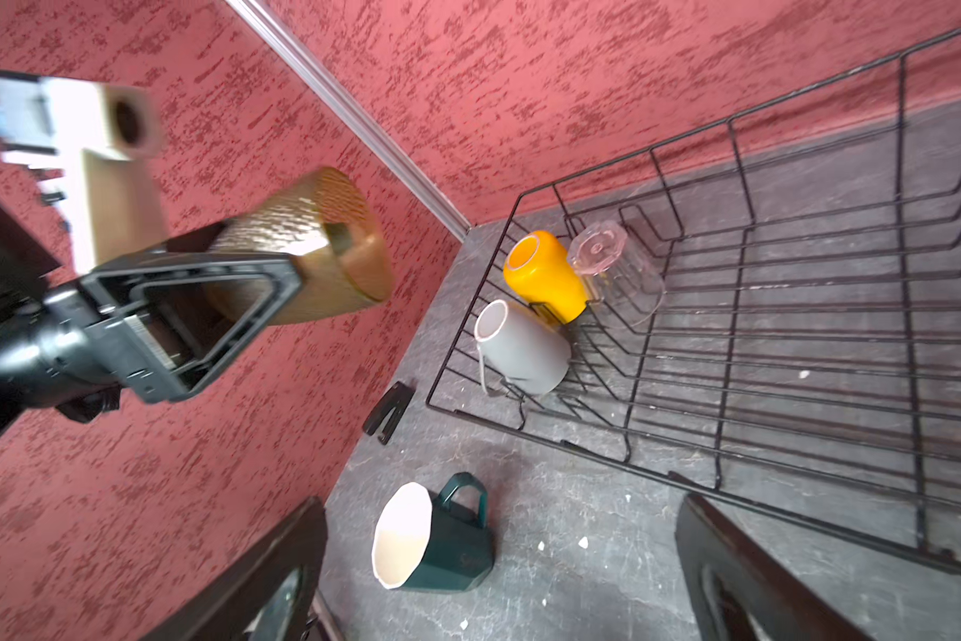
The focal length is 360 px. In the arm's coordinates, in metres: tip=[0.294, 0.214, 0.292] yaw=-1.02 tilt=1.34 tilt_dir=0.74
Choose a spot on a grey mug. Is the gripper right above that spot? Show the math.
Grey mug: pixel (522, 349)
Going straight down, the gripper lands: below the image
Gap right in the image ≈ -0.105 m
Gap up in the image ≈ 0.229 m
Image right, in the arm's axes = (cos(yaw), sin(yaw)) = (cos(-1.02), sin(-1.02)) = (0.523, -0.852)
Image up, in the arm's axes = (-sin(yaw), cos(yaw)) = (0.852, 0.523)
Move = gap right · image right + gap up · image up = -0.105 · (0.523, -0.852) + 0.229 · (0.852, 0.523) = (0.140, 0.209) m
Goal = tip + move = (0.294, 0.214) + (0.140, 0.209) = (0.434, 0.423) m
Distance to move = √(0.140² + 0.209²) = 0.252 m
Lined up (within 0.02 m)? 0.252 ≥ 0.02, so no
